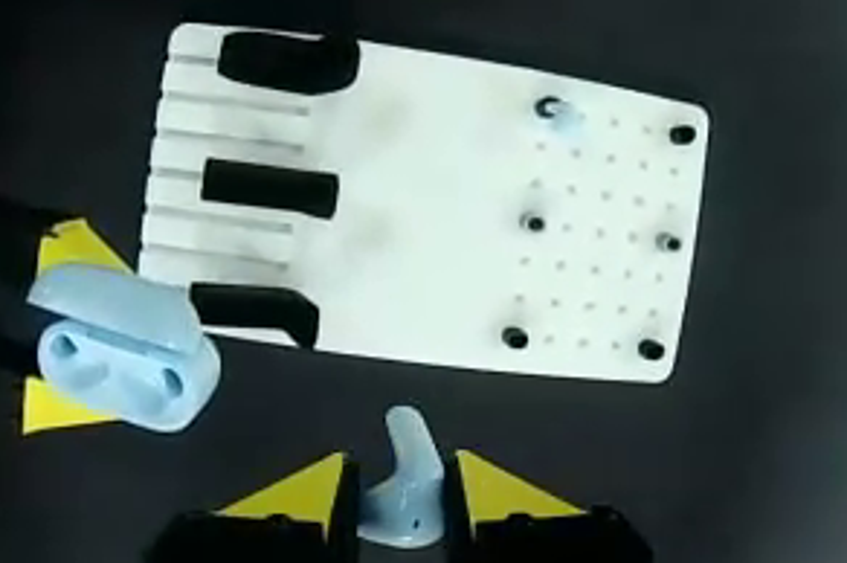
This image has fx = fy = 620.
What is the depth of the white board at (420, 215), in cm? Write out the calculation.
Real span ~ 15.6 cm
Edge pixels: (400, 359), (443, 57)
Apparent span = sqrt((443 - 400)**2 + (359 - 57)**2) = 305 px
Distance from the camera = focal length * real span / apparent span = 620 * 15.6 / 305 = 31.7 cm
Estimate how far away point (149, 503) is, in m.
0.31
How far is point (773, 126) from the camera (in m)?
0.33
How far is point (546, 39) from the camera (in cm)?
31.6
